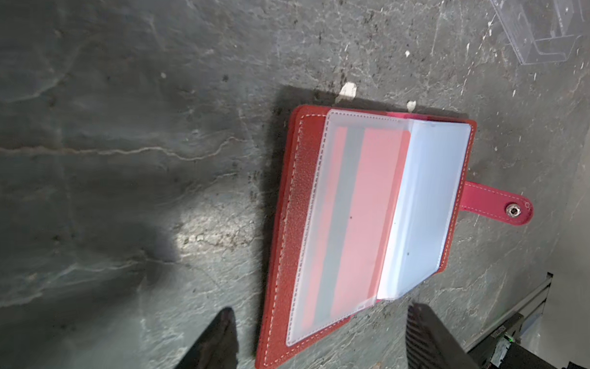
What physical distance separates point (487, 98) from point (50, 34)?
0.250m

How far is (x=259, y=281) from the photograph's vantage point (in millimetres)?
137

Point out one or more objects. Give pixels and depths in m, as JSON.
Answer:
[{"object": "sleeved credit card", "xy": [363, 215], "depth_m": 0.153}]

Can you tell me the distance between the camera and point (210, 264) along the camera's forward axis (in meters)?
0.120

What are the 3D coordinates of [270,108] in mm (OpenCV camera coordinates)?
(-8, -26, 116)

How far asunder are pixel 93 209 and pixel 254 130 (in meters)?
0.050

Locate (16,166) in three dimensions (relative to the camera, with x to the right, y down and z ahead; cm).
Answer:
(-6.3, -0.4, 8.1)

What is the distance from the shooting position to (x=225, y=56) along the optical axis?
0.101 meters

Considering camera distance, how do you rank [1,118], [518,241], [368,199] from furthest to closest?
[518,241], [368,199], [1,118]

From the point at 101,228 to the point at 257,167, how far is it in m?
0.049

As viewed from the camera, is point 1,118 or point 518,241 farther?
point 518,241

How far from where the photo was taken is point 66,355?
0.332 ft

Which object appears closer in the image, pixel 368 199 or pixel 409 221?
pixel 368 199

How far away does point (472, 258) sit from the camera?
29.4cm

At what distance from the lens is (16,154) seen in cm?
8.0

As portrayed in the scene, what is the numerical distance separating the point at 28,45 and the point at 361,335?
19.5 cm

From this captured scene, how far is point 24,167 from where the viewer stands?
0.267ft

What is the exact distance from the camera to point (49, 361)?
99mm
